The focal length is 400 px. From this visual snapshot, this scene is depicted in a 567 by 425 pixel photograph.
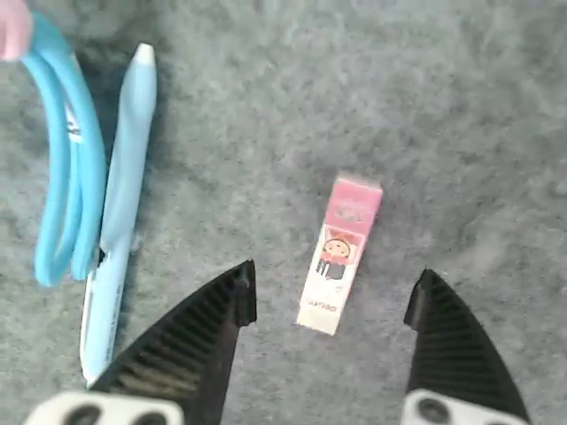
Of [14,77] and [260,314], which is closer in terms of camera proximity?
[14,77]

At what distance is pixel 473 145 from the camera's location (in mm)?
147

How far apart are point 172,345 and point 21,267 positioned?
107 millimetres

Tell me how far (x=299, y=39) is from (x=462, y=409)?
116 mm

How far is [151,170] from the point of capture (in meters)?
0.149

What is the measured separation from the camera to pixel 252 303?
0.121 m

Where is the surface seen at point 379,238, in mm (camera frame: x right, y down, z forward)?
(35, 10, 158)

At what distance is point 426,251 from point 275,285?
0.062 m

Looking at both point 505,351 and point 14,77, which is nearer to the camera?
point 14,77

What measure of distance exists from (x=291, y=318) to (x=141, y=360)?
0.297 ft

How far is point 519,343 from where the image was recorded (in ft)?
0.574

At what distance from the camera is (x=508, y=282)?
16.5cm

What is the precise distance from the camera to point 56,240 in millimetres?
137

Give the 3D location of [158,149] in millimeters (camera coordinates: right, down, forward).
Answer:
(-49, -23, 146)

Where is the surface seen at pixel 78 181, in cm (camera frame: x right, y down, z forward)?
(-7.2, -1.1, 13.4)

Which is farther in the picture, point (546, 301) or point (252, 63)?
point (546, 301)

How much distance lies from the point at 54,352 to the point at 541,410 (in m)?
0.224

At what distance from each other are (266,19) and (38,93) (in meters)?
0.083

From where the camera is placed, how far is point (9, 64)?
136 millimetres

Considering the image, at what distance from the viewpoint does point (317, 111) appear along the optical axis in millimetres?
143

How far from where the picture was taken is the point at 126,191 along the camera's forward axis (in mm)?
143
